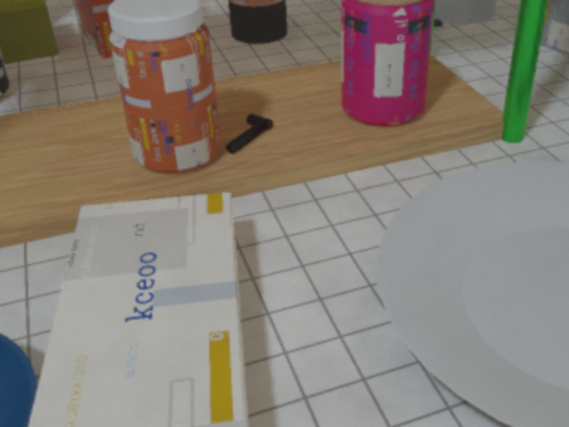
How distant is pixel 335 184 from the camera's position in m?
0.496

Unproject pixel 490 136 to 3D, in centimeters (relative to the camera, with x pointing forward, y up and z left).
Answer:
(53.1, 6.1, -16.3)

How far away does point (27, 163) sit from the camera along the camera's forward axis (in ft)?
1.667

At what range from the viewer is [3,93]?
62.3 cm

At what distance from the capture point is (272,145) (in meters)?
0.514

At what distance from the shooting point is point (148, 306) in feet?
1.143

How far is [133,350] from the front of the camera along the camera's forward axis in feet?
1.068

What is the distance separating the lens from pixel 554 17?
2.157 feet

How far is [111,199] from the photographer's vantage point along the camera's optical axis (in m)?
0.466

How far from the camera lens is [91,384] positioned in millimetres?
311

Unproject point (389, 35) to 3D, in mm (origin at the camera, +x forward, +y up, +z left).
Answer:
(480, 127, -74)
